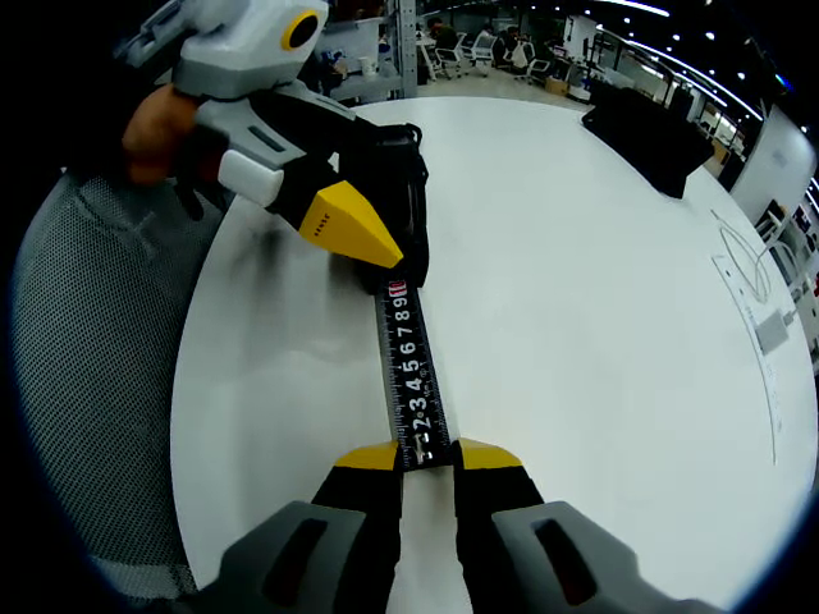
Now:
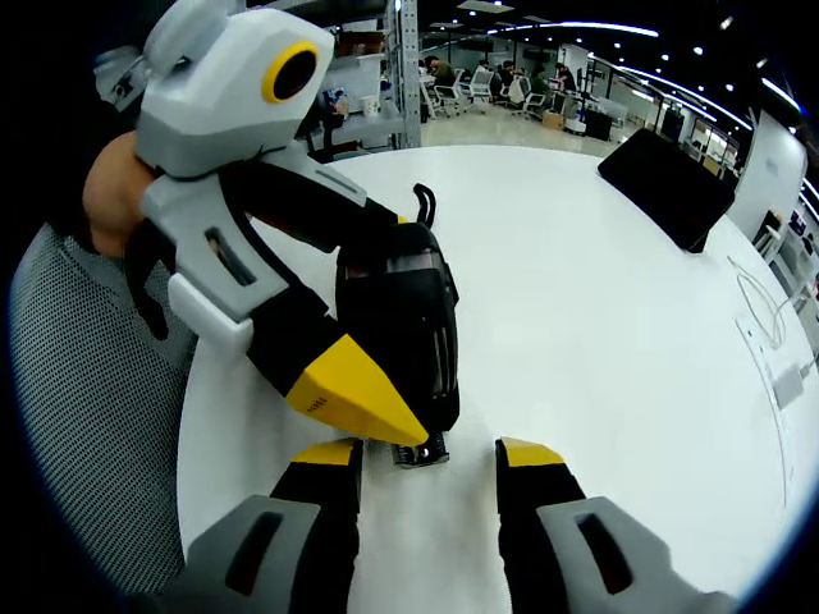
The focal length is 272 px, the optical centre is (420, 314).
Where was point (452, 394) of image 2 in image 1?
[422, 244]
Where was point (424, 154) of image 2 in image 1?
[417, 102]
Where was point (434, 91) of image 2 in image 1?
[435, 54]
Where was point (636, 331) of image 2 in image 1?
[601, 239]
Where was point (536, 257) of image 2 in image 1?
[509, 177]
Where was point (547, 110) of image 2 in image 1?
[550, 76]
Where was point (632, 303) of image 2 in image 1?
[599, 219]
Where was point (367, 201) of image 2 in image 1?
[356, 118]
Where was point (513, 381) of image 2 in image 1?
[480, 259]
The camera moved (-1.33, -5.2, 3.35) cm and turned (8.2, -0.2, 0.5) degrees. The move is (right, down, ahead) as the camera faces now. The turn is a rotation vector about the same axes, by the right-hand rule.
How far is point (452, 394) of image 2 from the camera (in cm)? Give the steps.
Same point in image 1: (422, 244)
Lens distortion: small
Without the rotation = (422, 244) rotated by (-8.2, 0.2, -0.5) degrees = (422, 284)
Shift in y = 284 - 394 = -110 px
Pixels from centre = 284 - 314 = -30 px
Depth = (focal length × move down - pixels from centre × move ahead) / shift = (272 × (-5.2) - (-30) × 3.35) / (-110) = (-1414.4 - (-100.5)) / (-110) = -1313.9 / (-110) = 11.9 cm
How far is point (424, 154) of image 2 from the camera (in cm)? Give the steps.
Same point in image 1: (417, 102)
Lens distortion: too large to triangulate
Depth ≈ 38.2 cm
